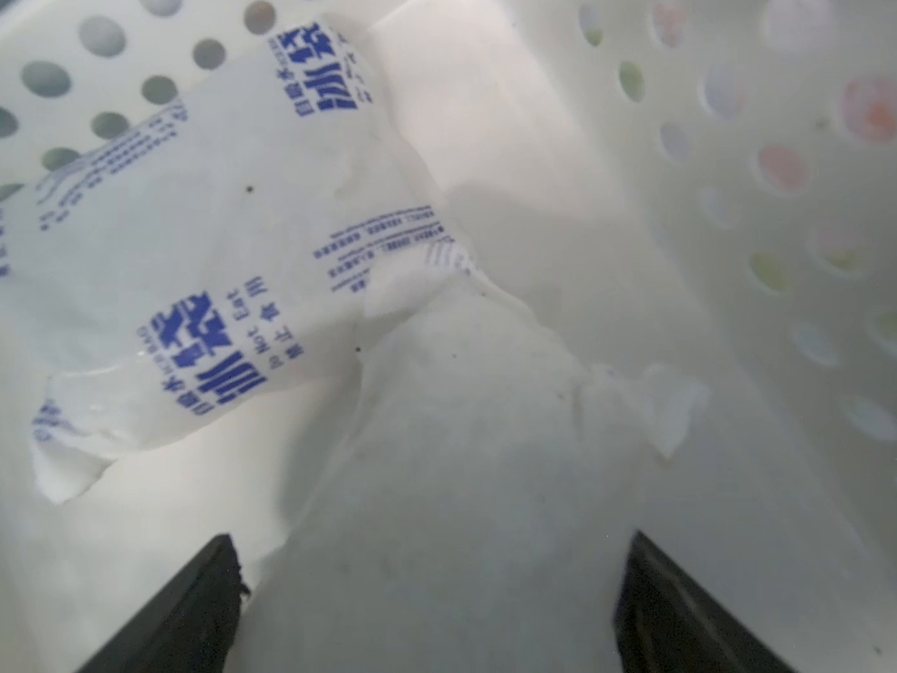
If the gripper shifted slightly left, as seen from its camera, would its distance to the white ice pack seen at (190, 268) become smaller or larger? smaller
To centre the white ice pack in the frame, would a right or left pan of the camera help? left
